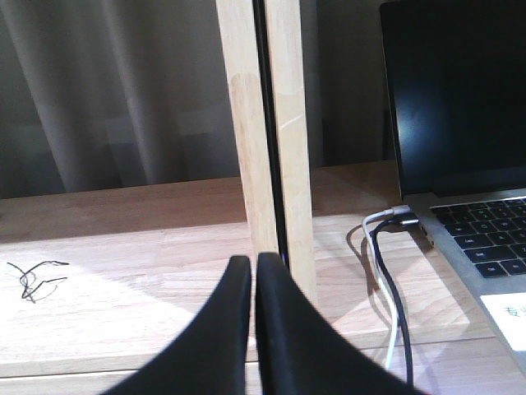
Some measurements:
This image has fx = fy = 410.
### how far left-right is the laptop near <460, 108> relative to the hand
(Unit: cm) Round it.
Right: 23 centimetres.

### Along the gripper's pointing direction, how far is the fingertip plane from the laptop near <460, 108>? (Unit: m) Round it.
0.34 metres.

